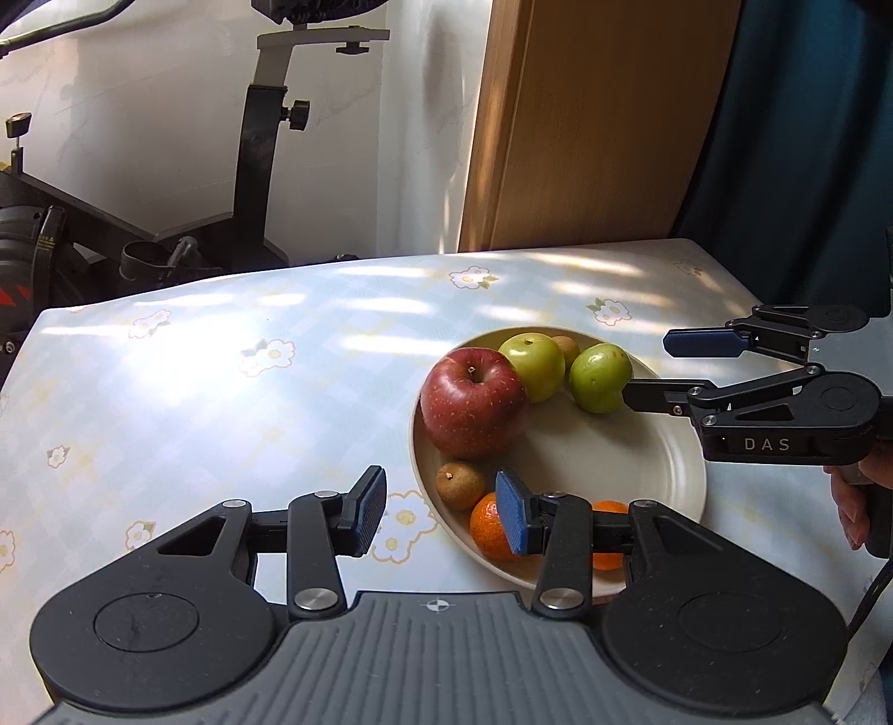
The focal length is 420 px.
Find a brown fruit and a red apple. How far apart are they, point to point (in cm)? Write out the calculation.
Brown fruit: at (460, 484), depth ~ 21.1 cm
Red apple: at (475, 406), depth ~ 21.0 cm
Difference across the image ~ 4.1 cm
Depth difference = 21.1 - 21.0 = 0.1 cm
Distance = sqrt(difference across the image**2 + depth difference**2) = sqrt(4.1**2 + 0.1**2) = 4.1 cm
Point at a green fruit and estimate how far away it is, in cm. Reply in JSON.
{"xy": [603, 368], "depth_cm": 25.5}
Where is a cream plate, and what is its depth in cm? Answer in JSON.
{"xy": [624, 457], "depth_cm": 26.0}
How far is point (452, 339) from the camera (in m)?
0.328
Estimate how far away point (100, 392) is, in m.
0.255
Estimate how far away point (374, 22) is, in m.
0.606
